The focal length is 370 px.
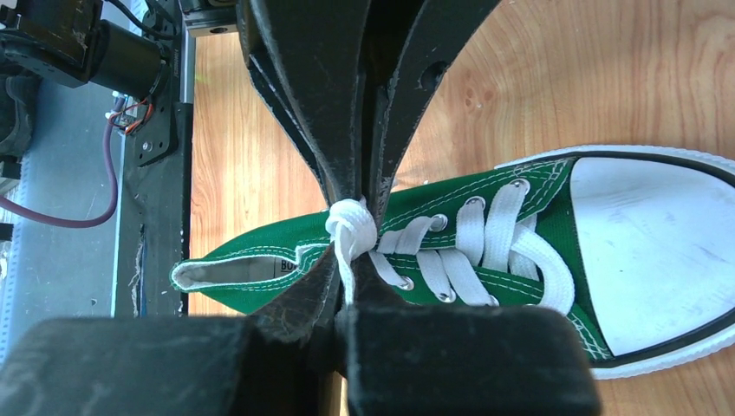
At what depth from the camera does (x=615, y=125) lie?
0.166 meters

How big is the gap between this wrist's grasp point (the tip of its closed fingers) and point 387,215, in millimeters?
33

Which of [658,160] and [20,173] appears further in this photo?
[20,173]

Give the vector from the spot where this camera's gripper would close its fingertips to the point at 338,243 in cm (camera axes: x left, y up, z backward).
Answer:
(0.2, 0.6, 3.2)

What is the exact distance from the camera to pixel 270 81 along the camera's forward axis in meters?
0.119

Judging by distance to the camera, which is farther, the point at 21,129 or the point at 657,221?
the point at 21,129

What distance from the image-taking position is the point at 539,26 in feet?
0.631

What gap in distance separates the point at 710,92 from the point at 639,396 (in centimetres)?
12.6

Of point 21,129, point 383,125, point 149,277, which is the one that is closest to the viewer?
point 383,125

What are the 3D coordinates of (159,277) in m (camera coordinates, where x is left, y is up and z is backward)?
(0.197, -0.070, -0.358)

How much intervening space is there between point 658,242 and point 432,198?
8.1 centimetres

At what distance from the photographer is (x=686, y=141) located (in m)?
0.152

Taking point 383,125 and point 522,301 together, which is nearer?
point 383,125

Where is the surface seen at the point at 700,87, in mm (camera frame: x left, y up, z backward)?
(-139, 49, -152)

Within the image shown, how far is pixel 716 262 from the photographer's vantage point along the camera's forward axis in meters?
0.110

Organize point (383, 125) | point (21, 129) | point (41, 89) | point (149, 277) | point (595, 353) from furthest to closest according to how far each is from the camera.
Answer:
point (41, 89) > point (21, 129) > point (149, 277) > point (595, 353) > point (383, 125)

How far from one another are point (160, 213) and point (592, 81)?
1.237 ft

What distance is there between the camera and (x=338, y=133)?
102mm

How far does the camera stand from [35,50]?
0.991 feet

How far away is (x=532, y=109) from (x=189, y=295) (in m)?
0.306

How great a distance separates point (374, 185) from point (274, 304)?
0.053 meters

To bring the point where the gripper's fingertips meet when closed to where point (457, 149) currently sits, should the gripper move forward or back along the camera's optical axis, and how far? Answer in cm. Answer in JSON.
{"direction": "forward", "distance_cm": 5.9}

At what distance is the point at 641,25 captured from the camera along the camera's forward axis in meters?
0.167

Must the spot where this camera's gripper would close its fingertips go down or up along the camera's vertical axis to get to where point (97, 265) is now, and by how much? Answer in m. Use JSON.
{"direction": "down", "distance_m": 0.052}

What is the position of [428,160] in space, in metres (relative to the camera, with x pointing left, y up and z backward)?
(-0.038, 0.026, -0.217)

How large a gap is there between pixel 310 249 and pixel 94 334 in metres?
0.154

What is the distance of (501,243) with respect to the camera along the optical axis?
0.455ft
